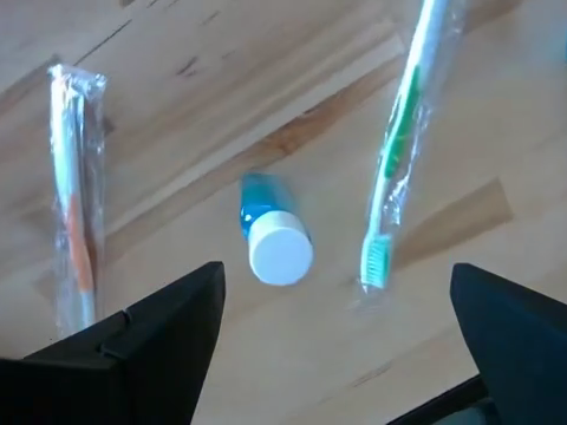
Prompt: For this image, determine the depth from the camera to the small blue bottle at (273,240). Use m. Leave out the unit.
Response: 0.132

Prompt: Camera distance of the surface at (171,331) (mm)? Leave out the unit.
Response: 74

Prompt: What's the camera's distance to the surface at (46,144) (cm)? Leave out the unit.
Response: 20.4

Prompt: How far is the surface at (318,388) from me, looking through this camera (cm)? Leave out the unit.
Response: 26.6

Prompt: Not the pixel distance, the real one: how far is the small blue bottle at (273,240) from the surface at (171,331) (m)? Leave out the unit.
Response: 0.062

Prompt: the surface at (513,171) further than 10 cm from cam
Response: Yes

